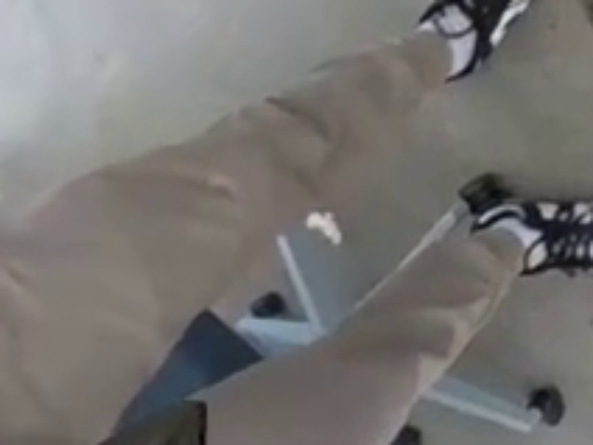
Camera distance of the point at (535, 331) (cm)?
142.1 centimeters

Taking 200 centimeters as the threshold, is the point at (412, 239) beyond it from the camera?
no

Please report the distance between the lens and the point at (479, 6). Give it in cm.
115.3 centimeters

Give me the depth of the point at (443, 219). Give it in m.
1.368 meters

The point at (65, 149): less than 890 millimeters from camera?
no

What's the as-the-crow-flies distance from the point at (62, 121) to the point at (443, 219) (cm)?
95.5 centimeters

